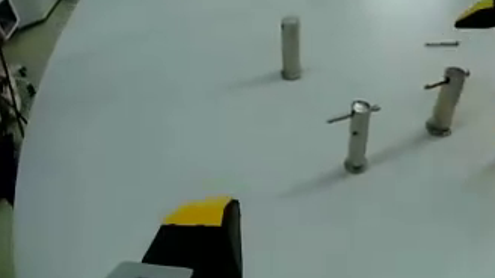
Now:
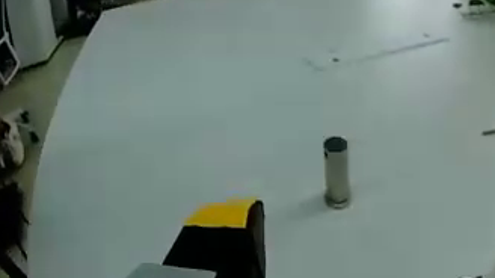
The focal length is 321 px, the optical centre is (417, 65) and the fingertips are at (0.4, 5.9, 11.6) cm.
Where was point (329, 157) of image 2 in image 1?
[284, 35]
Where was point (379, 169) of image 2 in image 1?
[330, 60]
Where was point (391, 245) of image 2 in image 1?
[327, 108]
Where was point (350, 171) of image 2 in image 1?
[301, 51]
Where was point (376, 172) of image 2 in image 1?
[328, 62]
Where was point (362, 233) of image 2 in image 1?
[307, 99]
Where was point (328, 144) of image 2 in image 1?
[283, 24]
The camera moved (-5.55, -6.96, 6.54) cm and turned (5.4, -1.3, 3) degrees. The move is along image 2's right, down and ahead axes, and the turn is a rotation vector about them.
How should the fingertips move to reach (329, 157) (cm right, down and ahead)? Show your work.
In image 1: (284, 35)
Lens distortion: too large to triangulate
Depth by eye: about 22.9 cm
Right of the camera: about -6.6 cm
Down from the camera: about 7.0 cm
Offset = (right, down, depth) - fingertips = (-6.6, 7.0, 22.9) - (0.4, 5.9, 11.6) = (-7.0, 1.1, 11.3) cm
Between the fingers? no
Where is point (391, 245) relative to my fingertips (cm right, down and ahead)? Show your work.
In image 1: (327, 108)
Lens distortion: too large to triangulate
Depth by eye: about 22.4 cm
Right of the camera: about -2.0 cm
Down from the camera: about 14.2 cm
Offset = (right, down, depth) - fingertips = (-2.0, 14.2, 22.4) - (0.4, 5.9, 11.6) = (-2.4, 8.3, 10.8) cm
Between the fingers? no
